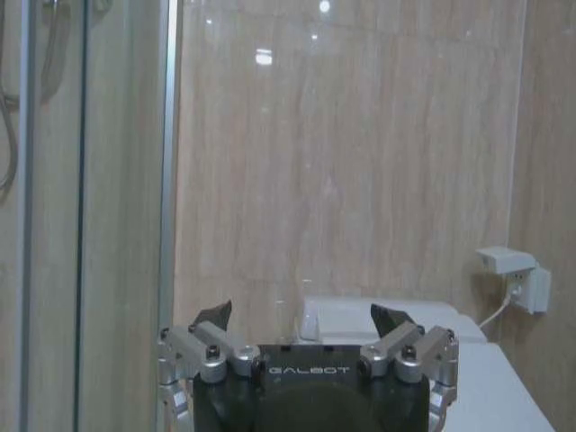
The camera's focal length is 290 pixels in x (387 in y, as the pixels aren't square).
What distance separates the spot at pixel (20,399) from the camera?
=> 42 cm
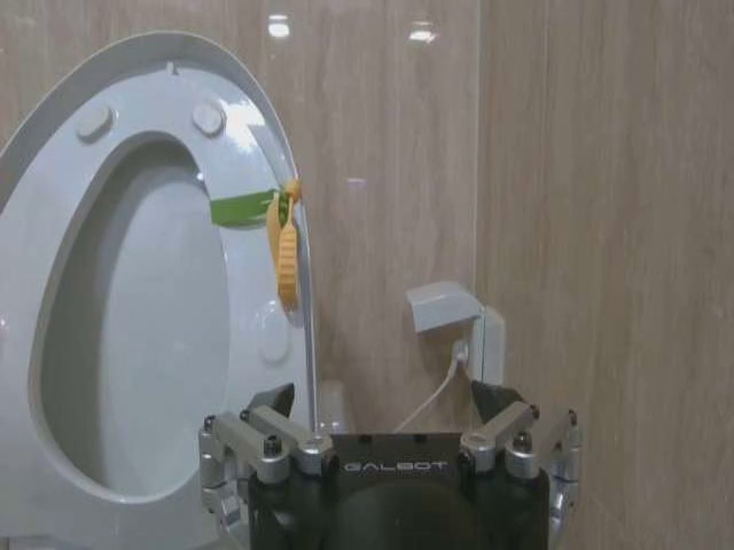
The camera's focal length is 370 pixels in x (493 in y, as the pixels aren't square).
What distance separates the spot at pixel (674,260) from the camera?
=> 33 cm
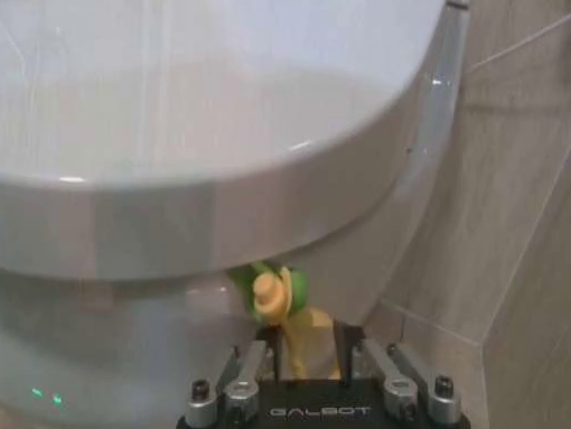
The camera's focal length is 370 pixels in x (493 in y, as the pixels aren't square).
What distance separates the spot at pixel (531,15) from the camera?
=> 62 cm
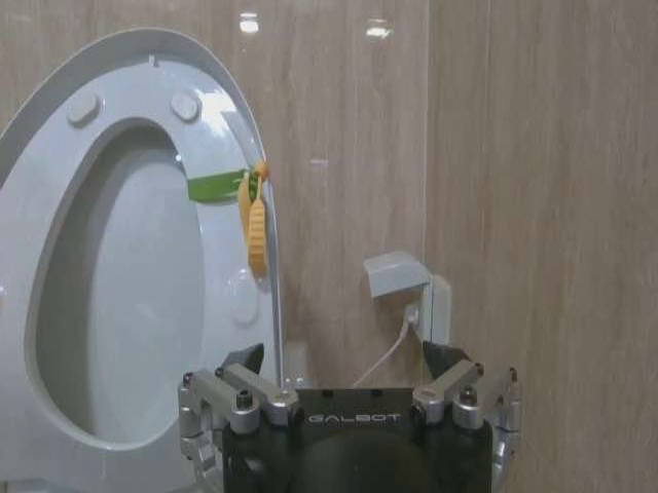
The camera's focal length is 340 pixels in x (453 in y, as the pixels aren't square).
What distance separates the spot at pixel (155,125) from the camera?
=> 44 cm
